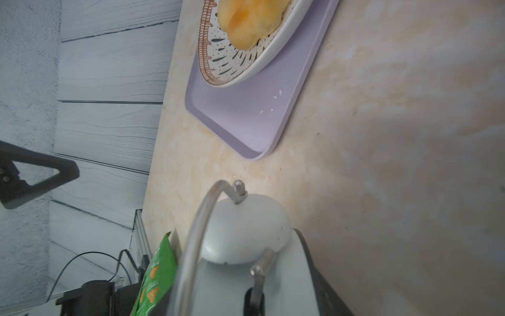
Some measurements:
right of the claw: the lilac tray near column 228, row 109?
no
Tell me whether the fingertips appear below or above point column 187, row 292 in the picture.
above
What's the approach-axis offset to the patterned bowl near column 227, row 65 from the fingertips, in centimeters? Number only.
18
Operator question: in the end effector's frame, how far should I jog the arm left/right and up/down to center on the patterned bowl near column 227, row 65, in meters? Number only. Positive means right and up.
[-0.03, 0.10]
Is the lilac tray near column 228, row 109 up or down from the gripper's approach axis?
up
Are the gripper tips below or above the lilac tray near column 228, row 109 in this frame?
below
